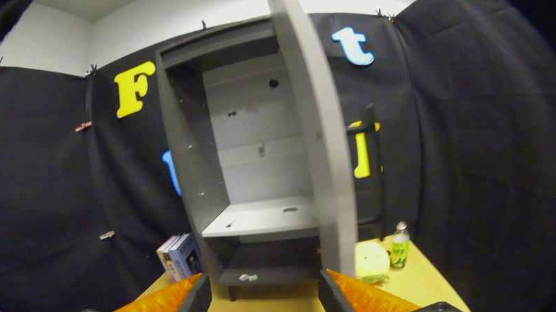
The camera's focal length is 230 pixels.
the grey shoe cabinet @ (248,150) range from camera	81 cm.
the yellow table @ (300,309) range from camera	52 cm.
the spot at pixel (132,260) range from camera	89 cm.
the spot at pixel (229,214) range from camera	70 cm.
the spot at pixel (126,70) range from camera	95 cm.
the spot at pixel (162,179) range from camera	97 cm.
